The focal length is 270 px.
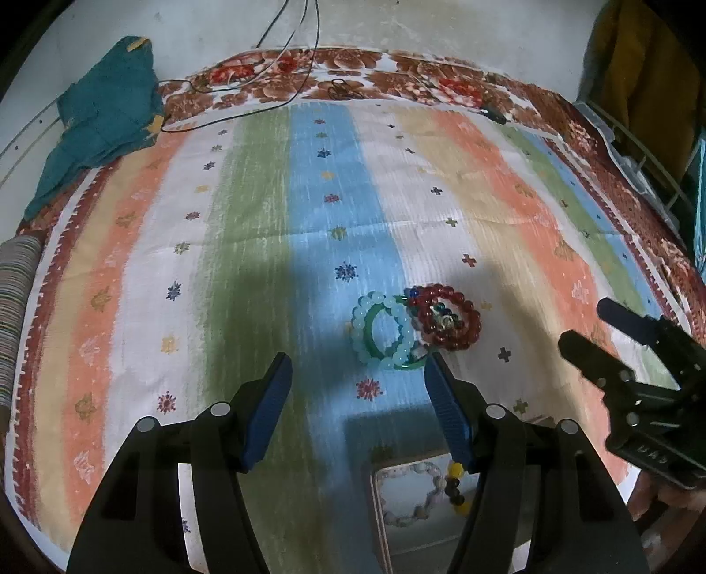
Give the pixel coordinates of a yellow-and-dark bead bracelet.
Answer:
[455,488]

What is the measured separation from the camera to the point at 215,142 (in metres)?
0.39

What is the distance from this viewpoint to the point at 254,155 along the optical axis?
0.37 meters

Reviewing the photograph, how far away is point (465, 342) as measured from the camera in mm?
244

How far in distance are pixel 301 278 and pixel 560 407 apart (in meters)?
0.31

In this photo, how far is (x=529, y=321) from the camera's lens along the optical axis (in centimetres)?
26.1

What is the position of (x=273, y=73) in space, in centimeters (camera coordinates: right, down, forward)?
(-23.7, -61.5, 55.7)

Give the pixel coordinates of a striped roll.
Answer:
(13, 309)

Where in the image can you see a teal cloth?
(102, 119)

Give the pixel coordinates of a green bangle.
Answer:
[408,364]

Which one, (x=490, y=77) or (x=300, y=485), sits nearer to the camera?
(x=300, y=485)

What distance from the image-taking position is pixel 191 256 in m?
0.27

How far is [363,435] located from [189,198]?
0.36 m

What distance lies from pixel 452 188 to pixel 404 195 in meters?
0.08

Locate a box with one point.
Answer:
[380, 508]

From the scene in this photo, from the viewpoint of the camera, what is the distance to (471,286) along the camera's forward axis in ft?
0.91

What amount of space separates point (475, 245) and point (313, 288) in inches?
7.87

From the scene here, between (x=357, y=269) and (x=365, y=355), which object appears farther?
(x=357, y=269)

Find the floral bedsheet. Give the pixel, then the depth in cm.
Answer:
(397, 75), 58.7 cm

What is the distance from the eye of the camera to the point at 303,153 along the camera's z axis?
379mm

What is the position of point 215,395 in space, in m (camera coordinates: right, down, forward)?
(-0.121, 0.088, 0.196)

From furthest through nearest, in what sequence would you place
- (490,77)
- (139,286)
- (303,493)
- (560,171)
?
(490,77) → (560,171) → (139,286) → (303,493)

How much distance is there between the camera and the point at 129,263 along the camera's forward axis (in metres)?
0.25
